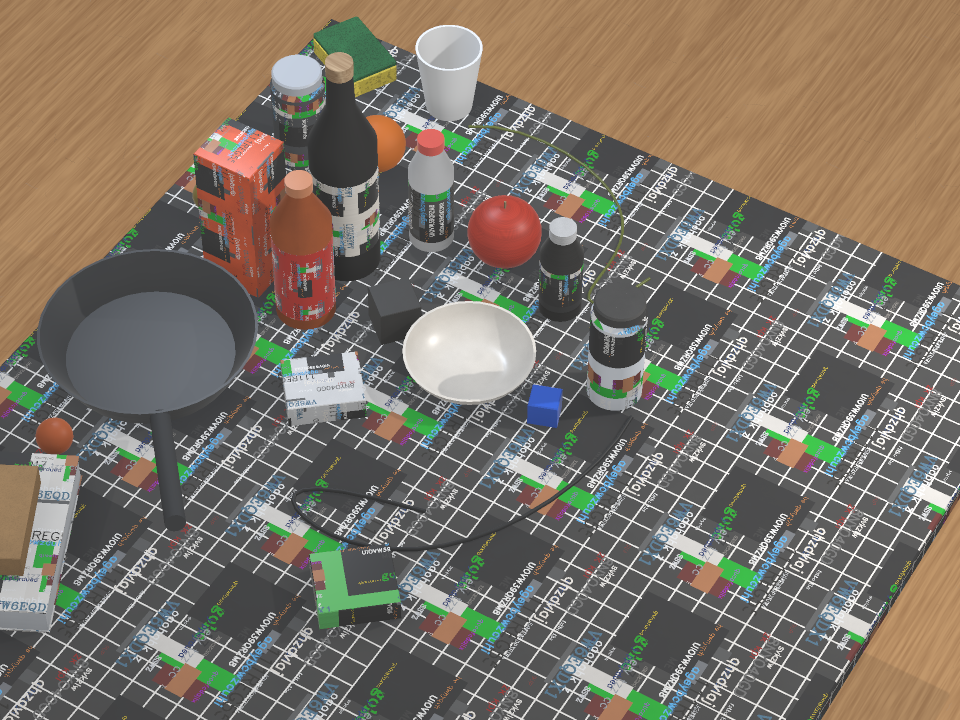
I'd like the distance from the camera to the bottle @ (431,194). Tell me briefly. Depth: 3.1 m.
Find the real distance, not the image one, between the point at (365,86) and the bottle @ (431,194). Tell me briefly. Close to 0.3 m.
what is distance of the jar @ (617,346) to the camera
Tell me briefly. Estimated at 2.9 m.
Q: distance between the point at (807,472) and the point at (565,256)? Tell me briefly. Looks like 0.4 m.
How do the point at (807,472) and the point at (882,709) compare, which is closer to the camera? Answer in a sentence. The point at (807,472) is closest.
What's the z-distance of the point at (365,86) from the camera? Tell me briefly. Approximately 3.3 m.
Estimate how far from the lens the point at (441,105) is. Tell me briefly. Around 3.3 m.
